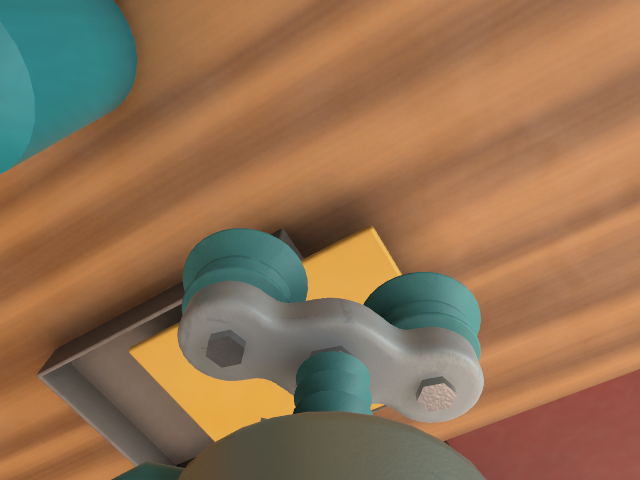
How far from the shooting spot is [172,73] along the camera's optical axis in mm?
246

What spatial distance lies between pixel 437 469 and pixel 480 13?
0.22 metres

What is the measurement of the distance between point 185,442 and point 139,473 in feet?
1.04

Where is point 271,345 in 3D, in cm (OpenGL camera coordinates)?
(-1.1, -2.3, -10.8)

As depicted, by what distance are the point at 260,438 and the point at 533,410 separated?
4.910 ft

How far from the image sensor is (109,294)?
0.31 meters

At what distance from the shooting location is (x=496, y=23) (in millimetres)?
232

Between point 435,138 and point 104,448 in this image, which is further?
point 104,448

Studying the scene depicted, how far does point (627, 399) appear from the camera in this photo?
1.33 meters

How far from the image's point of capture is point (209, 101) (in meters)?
0.25

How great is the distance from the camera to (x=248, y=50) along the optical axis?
24.1 cm

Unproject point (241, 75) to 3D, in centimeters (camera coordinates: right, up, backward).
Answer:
(-3.9, 8.2, -24.6)

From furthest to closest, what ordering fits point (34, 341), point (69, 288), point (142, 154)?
point (34, 341) > point (69, 288) > point (142, 154)

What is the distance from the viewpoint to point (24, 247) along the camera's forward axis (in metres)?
0.29

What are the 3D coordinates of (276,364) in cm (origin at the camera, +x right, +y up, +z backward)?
(-1.0, -2.8, -11.0)

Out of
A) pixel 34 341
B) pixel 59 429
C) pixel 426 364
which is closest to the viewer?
pixel 426 364

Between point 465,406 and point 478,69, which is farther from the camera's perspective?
point 478,69

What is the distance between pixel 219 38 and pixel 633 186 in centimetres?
22.9

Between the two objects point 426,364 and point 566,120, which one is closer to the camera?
point 426,364

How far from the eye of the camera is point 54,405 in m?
0.35

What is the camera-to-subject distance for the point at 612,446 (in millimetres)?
1418

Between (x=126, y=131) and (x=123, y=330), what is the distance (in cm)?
11.4

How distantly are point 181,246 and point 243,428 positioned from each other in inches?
9.29
